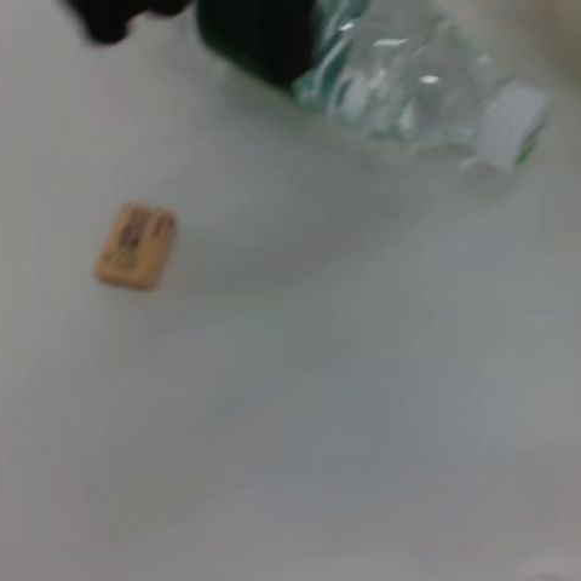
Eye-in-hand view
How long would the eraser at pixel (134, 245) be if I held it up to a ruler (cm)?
About 3.5 centimeters.
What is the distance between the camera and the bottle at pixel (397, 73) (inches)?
About 11.6 inches.
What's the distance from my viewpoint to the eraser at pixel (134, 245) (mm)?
About 292 millimeters.
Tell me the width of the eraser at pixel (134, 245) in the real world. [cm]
About 2.4 centimeters.
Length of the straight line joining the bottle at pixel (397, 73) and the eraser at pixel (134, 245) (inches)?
About 4.9 inches.
